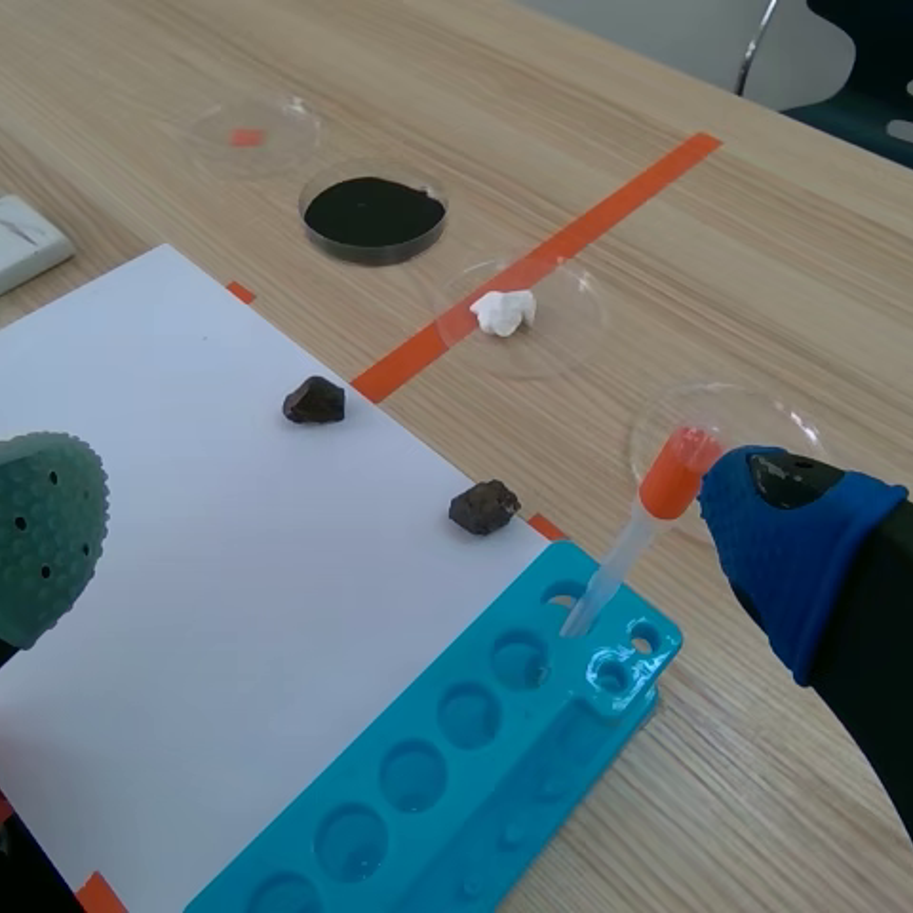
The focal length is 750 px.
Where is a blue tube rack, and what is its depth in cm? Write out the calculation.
Position in the image: (440, 803)
Edges: (379, 717), (526, 864)
Size in the image = sqrt((526 - 379)^2 + (864 - 717)^2) = 208 px
Physical size: about 6.7 cm
Distance from the camera = focal length * physical size / size in the image = 750 * 6.7 / 208 = 24.2 cm
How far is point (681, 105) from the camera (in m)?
0.54
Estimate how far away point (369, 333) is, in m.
0.40
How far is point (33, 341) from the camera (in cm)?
38.7
